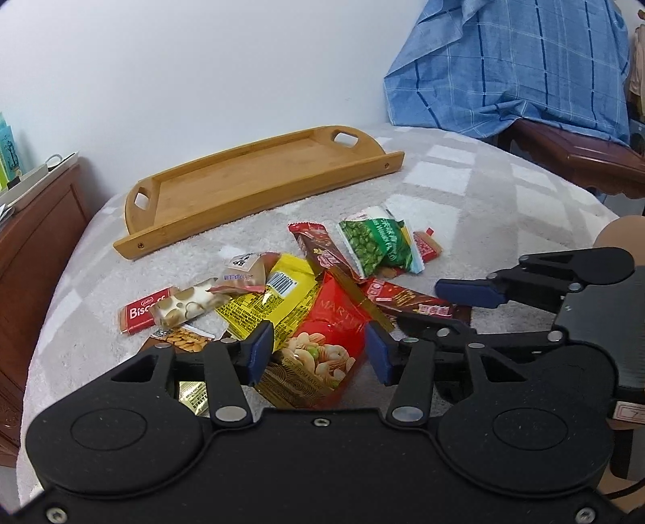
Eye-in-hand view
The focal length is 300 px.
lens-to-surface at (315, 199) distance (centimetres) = 35.5
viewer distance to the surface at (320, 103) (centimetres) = 70.0
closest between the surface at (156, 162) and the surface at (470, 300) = surface at (470, 300)
